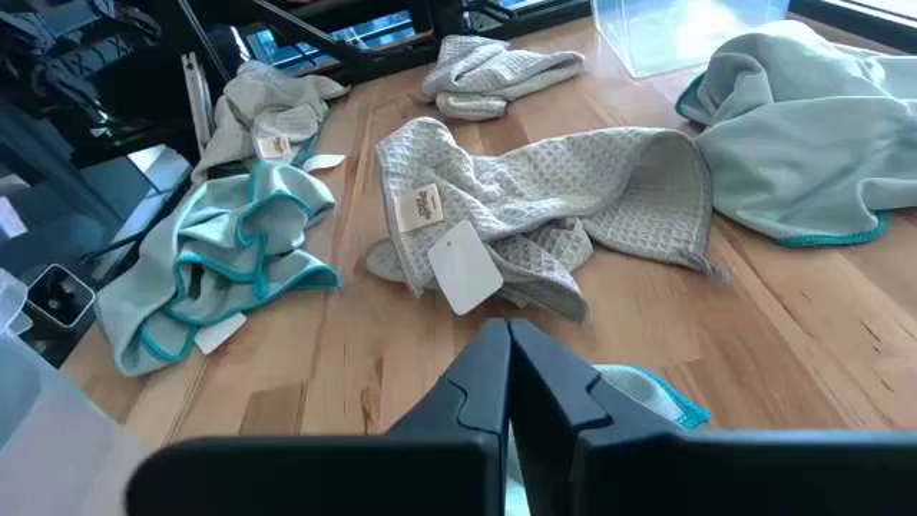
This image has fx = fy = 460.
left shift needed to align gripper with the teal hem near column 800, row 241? no
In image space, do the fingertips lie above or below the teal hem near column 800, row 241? below
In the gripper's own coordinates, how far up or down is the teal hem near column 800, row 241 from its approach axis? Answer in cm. 2.6 down
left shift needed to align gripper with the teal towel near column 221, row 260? yes
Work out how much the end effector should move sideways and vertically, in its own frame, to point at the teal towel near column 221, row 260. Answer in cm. 20.0 to the left, 6.8 down
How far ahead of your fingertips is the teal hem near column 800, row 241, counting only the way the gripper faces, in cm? 15.2
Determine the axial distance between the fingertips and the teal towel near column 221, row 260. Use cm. 23.4
